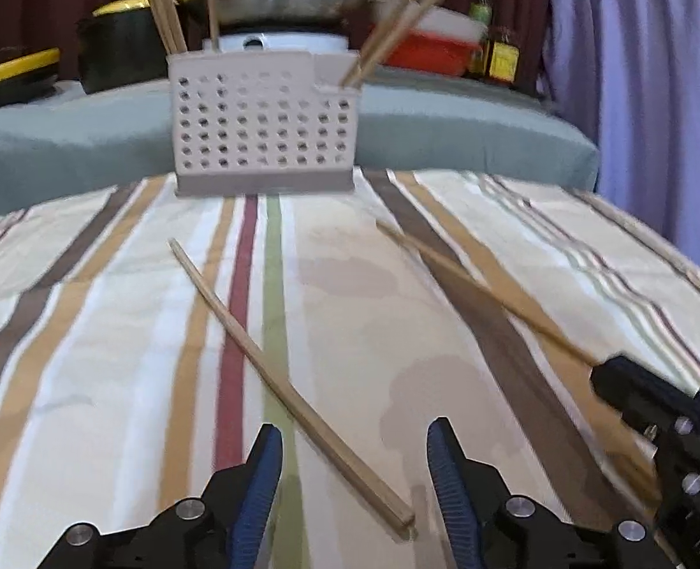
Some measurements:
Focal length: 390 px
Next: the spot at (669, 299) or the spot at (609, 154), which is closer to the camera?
the spot at (669, 299)
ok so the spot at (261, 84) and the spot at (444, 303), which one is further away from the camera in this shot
the spot at (261, 84)
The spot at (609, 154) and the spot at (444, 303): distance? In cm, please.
65.0 cm
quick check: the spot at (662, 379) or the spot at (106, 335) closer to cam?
the spot at (662, 379)
